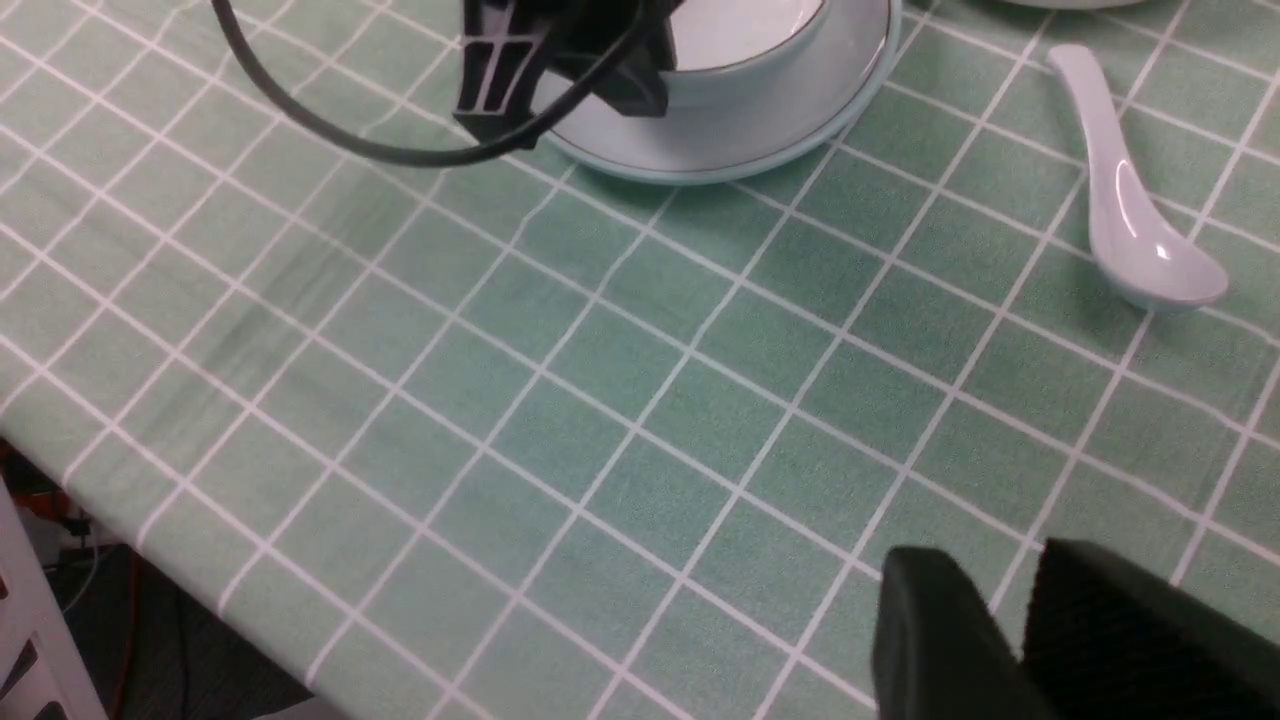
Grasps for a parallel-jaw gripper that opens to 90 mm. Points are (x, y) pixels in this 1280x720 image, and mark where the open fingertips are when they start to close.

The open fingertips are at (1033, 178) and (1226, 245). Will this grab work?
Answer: Yes

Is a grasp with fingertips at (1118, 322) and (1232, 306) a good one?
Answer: No

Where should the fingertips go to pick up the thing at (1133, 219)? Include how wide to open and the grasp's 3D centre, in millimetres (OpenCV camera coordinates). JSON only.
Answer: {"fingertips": [[1053, 194], [1154, 172]], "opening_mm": 42, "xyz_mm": [185, -80, 379]}

